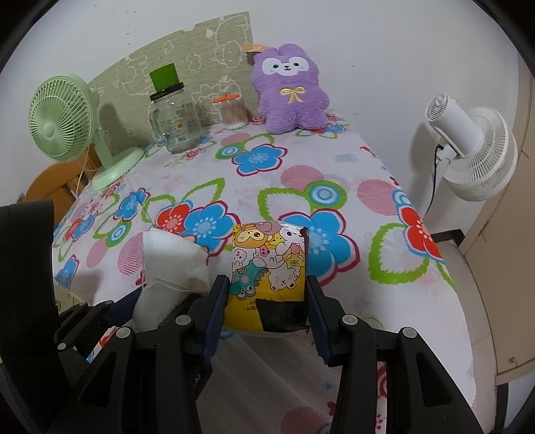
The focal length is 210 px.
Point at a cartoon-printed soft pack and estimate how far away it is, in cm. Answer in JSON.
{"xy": [266, 291], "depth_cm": 10.8}
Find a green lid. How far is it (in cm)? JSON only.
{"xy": [164, 77], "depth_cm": 26.7}
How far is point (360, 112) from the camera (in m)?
0.44
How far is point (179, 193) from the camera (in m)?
0.27
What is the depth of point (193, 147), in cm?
38.0
